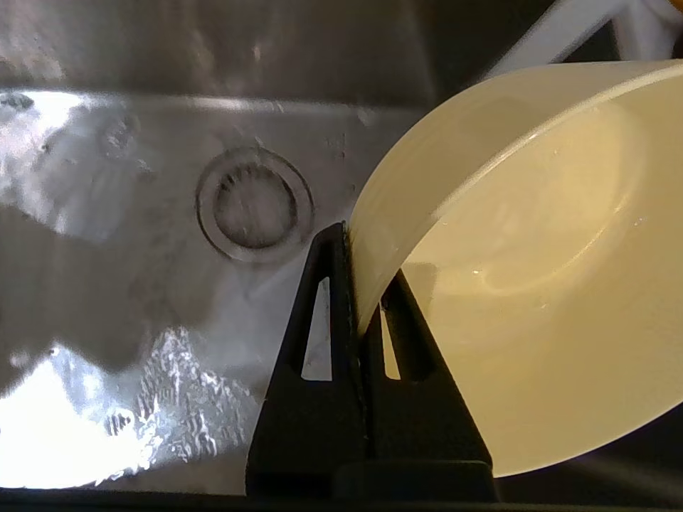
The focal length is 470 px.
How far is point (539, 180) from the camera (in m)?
0.15
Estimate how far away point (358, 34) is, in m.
0.38
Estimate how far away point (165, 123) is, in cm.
43.1
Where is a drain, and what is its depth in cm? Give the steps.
Pixel: (254, 201)
Edges: (196, 204), (311, 204)
Apparent size = 311 - 196 = 115 px
Real size ≈ 11.6 cm
Depth = focal length × real size / apparent size = 470 × 11.6 / 115 = 47.4 cm
